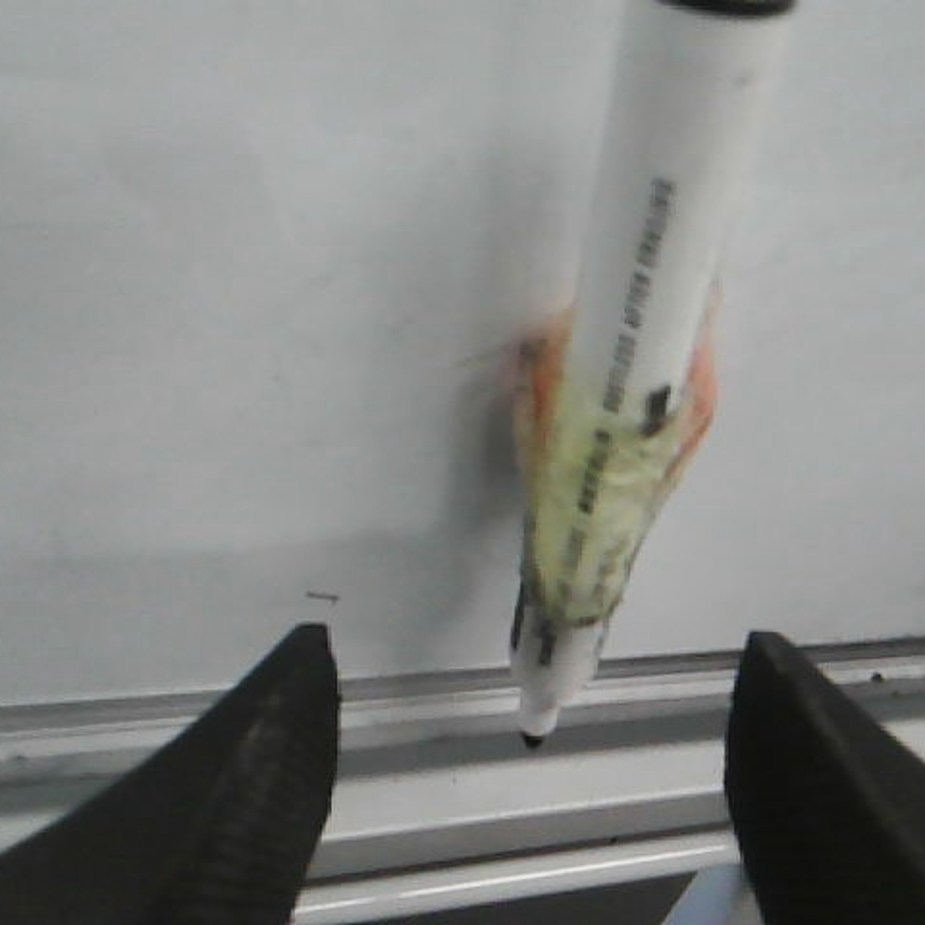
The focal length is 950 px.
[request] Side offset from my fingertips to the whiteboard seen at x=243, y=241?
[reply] 36 millimeters left.
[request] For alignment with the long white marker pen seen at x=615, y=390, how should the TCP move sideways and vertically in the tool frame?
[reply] 9 millimeters right / 36 millimeters up.
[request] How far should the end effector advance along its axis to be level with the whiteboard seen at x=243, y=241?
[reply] Approx. 22 millimeters.
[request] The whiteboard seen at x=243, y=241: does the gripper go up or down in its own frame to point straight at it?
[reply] Up.
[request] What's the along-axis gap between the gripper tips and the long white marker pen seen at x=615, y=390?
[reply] Approx. 8 millimeters.
